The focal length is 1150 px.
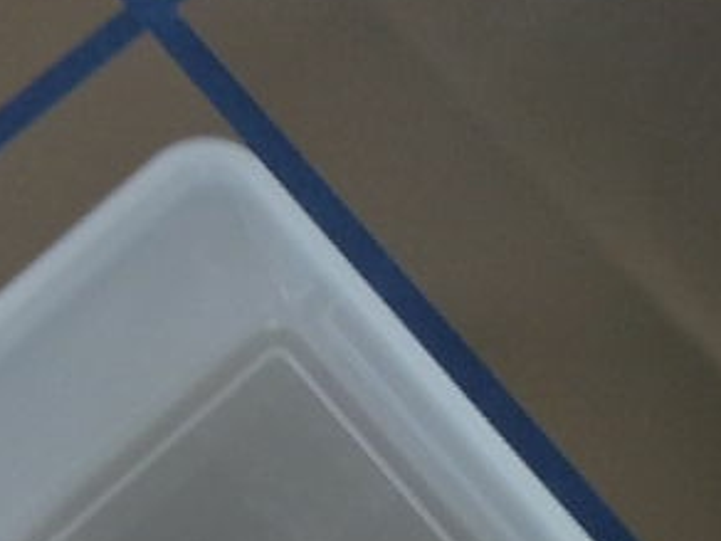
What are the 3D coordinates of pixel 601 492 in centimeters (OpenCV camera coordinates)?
(6.4, 5.9, 30.2)

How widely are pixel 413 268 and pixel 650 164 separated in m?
0.073

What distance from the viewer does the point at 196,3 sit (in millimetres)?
352

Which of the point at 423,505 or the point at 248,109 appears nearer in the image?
the point at 423,505

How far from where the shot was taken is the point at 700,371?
310 mm

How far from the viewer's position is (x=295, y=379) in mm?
316

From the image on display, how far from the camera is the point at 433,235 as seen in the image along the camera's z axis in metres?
0.326

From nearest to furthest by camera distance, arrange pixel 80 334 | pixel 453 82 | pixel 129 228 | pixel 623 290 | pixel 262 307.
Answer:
pixel 129 228
pixel 80 334
pixel 262 307
pixel 623 290
pixel 453 82

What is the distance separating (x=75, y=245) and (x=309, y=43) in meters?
0.150

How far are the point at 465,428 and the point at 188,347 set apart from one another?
9.1cm

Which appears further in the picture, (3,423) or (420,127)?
(420,127)

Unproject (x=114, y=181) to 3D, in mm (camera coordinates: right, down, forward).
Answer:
(-71, -25, 337)

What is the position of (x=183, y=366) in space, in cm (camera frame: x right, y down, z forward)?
(-4.5, 2.4, 29.1)

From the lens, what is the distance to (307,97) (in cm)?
34.1

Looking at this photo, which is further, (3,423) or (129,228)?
(3,423)

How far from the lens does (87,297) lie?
23.1 cm

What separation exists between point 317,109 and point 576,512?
13.7cm

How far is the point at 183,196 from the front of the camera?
0.225 meters

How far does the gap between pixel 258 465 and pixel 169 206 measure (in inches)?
4.23

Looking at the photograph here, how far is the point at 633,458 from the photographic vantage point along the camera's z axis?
0.304 meters

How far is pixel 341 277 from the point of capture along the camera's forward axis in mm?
225

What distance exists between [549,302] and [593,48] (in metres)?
0.077

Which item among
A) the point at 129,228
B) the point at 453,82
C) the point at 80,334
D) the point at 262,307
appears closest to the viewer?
the point at 129,228
